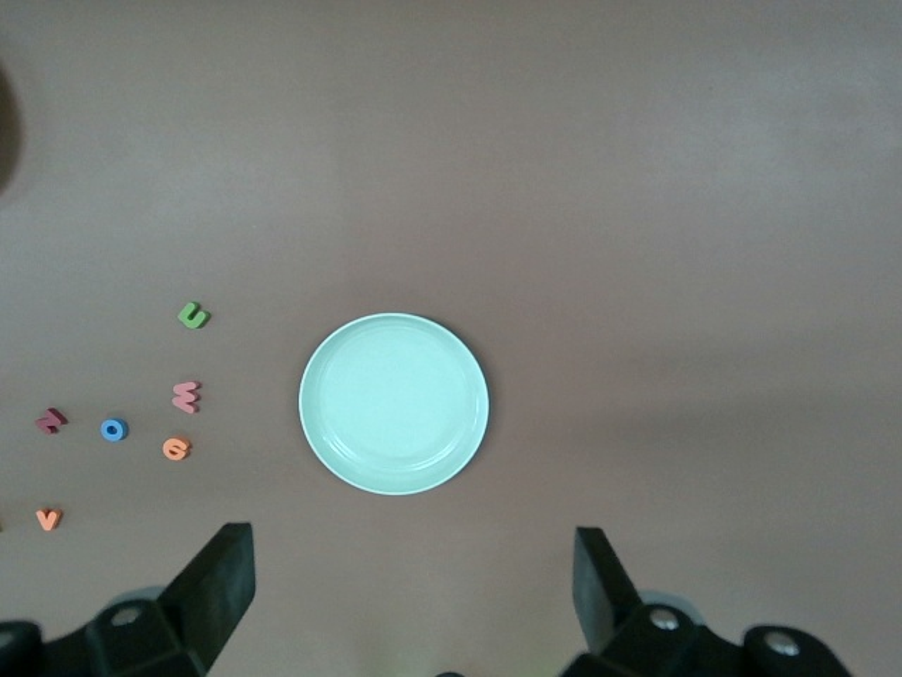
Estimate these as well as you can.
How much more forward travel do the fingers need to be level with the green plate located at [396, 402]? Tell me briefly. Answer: Still 0.426 metres.
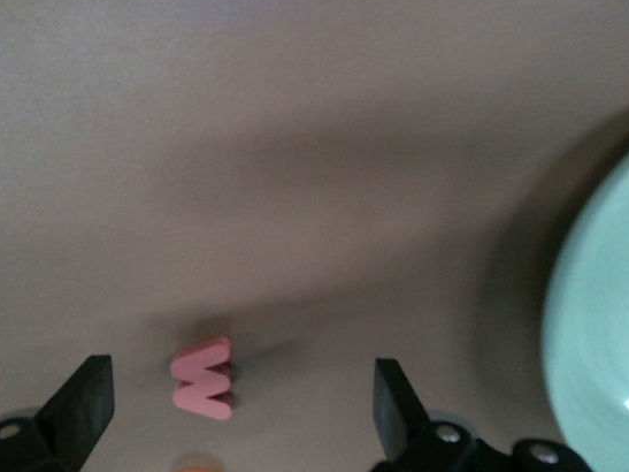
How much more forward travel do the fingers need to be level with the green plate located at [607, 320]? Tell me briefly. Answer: Still 0.021 metres.
